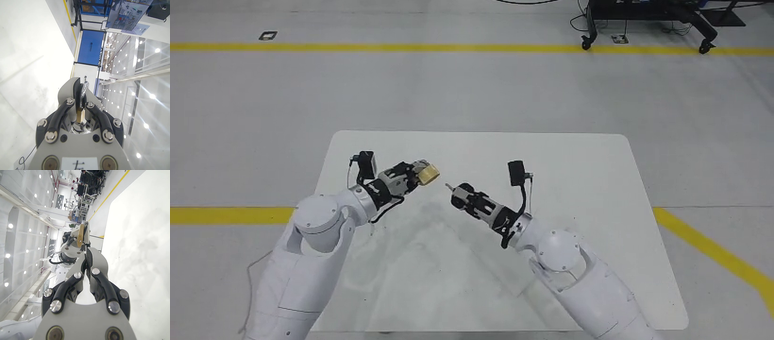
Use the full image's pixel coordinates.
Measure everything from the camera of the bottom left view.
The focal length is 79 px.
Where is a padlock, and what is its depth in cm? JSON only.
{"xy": [80, 235], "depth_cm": 17.4}
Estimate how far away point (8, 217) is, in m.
2.786
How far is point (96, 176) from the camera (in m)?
3.346
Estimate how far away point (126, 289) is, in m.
0.276
